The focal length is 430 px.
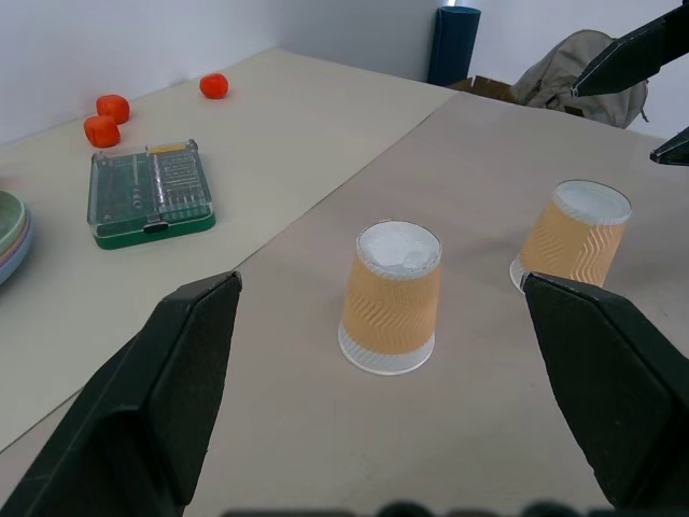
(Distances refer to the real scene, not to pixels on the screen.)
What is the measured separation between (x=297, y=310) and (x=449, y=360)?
0.393ft

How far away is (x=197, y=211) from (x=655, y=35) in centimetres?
36.9

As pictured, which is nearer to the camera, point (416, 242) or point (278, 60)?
point (416, 242)

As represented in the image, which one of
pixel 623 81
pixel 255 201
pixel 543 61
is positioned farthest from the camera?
pixel 543 61

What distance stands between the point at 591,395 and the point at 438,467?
188 mm

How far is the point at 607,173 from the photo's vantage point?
51.4 centimetres

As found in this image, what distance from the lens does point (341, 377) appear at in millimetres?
286

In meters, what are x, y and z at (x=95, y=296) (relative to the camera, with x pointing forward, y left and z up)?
(0.342, 0.203, -0.029)

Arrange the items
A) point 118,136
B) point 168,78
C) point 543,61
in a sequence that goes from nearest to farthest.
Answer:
point 118,136 < point 168,78 < point 543,61

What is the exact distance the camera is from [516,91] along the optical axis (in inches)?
49.74

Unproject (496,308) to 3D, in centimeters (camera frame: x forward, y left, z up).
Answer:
(33.6, -12.0, -3.7)

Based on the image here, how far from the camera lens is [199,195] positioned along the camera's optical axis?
0.42 m

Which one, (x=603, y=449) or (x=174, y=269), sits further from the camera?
(x=174, y=269)

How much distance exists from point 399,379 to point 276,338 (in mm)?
94

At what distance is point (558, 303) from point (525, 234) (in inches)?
13.98

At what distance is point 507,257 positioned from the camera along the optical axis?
0.39 m

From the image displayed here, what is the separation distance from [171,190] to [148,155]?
8.4cm

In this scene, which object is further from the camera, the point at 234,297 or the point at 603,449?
the point at 234,297

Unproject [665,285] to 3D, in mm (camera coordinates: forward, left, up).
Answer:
(360, -274, -21)

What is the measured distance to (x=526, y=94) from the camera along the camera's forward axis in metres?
1.23

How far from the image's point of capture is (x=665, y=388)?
6.0cm

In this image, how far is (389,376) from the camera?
0.29 metres

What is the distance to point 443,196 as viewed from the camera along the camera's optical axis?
46.8 cm
